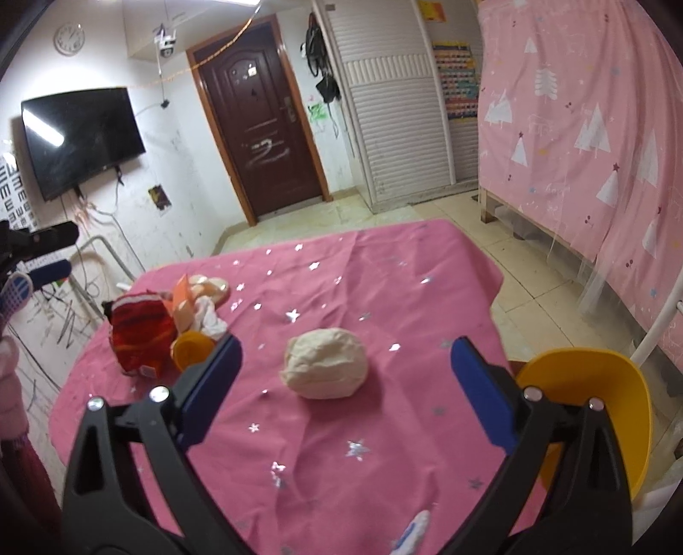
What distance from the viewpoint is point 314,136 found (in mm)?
2259

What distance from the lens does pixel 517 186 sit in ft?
3.790

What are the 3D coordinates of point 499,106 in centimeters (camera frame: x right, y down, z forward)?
(85.3, -90.4, 107.1)

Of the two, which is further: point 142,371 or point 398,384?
point 142,371

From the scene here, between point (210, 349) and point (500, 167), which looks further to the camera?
point (500, 167)

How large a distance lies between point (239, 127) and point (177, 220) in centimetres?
110.9

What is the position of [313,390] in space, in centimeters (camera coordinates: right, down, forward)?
(-2.0, 7.6, 15.3)

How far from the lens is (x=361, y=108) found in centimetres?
163.2

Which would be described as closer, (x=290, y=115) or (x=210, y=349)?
(x=210, y=349)

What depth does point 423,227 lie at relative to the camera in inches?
11.92

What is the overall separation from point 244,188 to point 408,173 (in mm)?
1614

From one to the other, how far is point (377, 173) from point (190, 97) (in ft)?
6.467

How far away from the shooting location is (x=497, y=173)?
1.276 meters

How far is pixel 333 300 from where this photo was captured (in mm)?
240

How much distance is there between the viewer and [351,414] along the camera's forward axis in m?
0.149

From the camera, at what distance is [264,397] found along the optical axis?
0.168m

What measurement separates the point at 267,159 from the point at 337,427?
2.632m

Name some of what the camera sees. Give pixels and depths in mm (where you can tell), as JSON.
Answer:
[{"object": "pink star-printed tablecloth", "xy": [384, 265], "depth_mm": 264}, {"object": "wall-mounted television", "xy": [81, 141]}, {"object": "brown door", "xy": [261, 128], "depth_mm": 2189}, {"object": "pink curtain", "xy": [589, 141]}, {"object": "yellow bin", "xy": [627, 398]}, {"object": "pale crumpled paper ball", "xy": [327, 363], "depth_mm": 152}]
